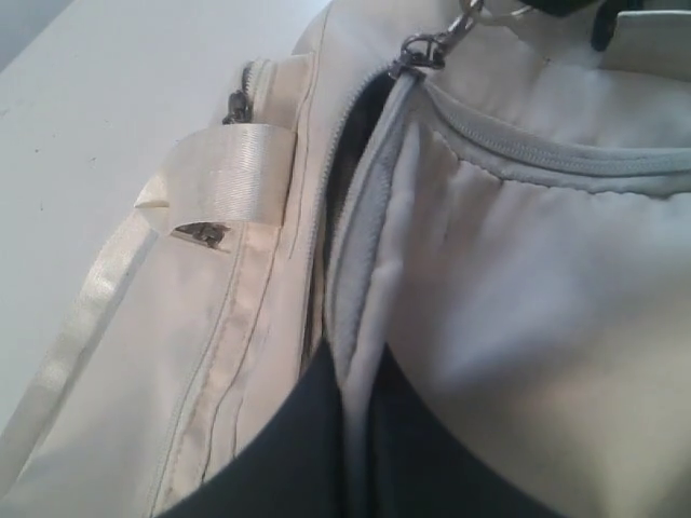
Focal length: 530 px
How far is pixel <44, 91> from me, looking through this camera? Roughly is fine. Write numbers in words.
Eighteen inches.
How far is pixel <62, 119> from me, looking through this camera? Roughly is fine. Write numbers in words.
Seventeen inches.
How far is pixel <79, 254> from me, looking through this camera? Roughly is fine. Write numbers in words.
Fourteen inches.
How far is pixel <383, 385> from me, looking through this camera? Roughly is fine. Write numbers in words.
Four inches.
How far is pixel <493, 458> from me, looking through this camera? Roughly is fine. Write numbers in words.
Seven inches.
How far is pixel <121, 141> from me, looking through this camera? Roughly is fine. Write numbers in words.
Sixteen inches.
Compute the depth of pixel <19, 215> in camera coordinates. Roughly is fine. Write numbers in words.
Fifteen inches.
